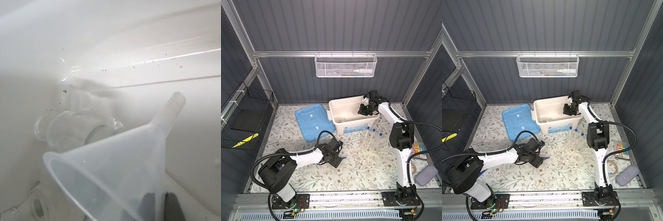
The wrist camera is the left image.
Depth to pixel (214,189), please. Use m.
~0.167 meters
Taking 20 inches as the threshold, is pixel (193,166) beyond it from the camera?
no
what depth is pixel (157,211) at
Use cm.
~9.4 centimeters
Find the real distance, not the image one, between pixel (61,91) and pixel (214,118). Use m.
~0.193 meters
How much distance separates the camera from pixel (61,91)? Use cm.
~28.3 centimeters
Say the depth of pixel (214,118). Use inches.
~6.3 inches
